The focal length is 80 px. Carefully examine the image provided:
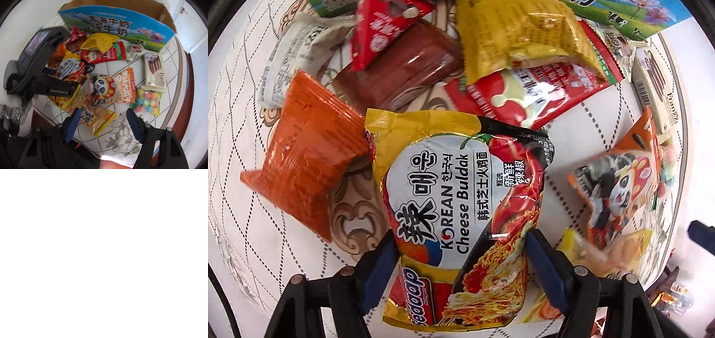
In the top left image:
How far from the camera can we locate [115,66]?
0.669 ft

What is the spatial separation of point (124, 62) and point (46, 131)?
8.51 inches

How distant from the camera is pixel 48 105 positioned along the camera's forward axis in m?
0.208

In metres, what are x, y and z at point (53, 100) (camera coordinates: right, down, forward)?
(-0.135, 0.033, 0.185)

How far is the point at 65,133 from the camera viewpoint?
61 mm

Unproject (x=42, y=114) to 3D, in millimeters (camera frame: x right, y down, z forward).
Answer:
(-213, 91, 207)

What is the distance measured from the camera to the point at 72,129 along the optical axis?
0.241 feet

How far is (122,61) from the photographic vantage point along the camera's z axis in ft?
0.669

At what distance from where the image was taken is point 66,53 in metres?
0.188

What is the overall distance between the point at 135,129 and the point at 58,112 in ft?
0.703

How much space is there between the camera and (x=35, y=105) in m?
0.211

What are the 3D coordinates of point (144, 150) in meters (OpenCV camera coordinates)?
(0.028, 0.043, 0.037)

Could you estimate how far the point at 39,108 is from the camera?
0.209 metres

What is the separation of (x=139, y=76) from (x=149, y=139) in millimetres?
169

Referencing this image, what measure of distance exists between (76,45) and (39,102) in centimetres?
22.9

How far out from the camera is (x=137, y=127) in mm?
67
